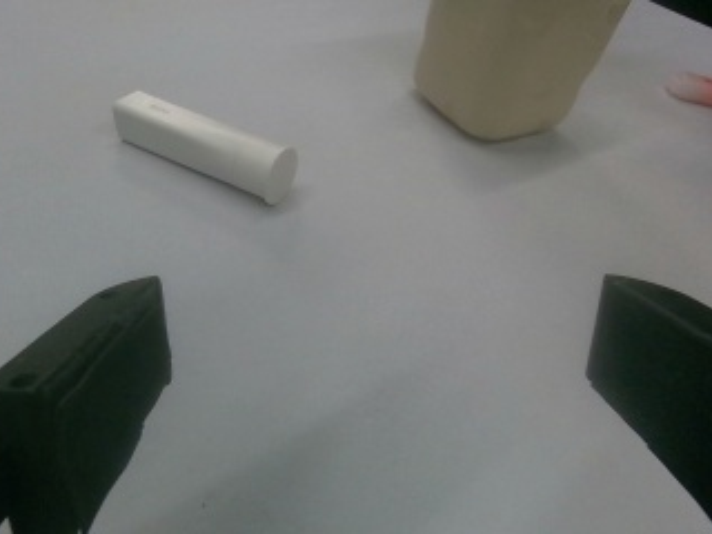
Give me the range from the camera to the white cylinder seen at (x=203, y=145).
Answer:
20.6 centimetres
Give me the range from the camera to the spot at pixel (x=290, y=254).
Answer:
19.5 centimetres
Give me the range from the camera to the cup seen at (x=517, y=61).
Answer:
24.3 centimetres
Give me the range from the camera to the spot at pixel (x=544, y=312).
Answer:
19.9 centimetres
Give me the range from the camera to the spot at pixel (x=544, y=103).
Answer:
27.4 centimetres
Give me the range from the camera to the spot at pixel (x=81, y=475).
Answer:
6.1 centimetres
